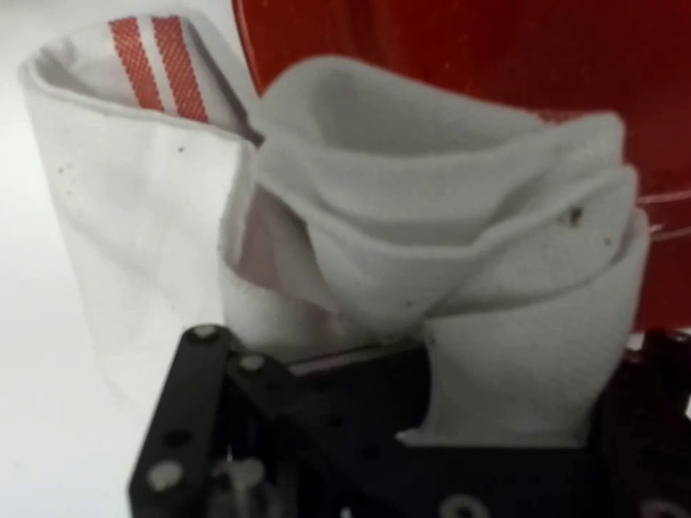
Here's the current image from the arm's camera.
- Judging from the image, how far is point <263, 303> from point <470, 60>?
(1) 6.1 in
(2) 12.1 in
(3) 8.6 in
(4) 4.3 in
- 4
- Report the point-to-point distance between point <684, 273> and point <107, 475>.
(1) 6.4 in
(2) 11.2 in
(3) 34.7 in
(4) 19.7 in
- 2
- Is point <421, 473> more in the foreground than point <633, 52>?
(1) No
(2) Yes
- 2
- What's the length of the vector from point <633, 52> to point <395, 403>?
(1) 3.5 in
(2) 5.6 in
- 2
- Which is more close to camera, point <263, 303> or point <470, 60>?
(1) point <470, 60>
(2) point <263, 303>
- 2
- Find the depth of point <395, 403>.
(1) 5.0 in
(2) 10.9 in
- 1
